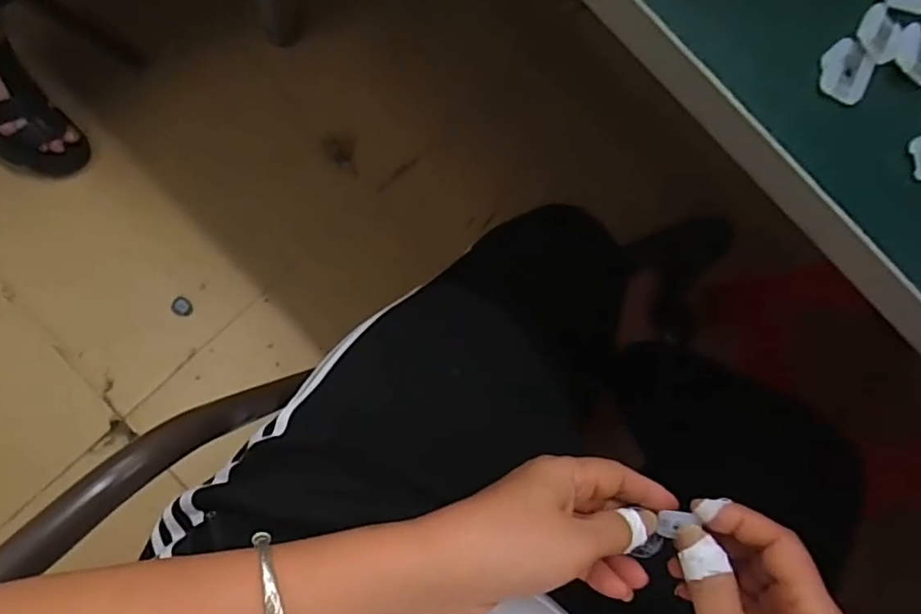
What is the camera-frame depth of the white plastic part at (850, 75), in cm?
22.2
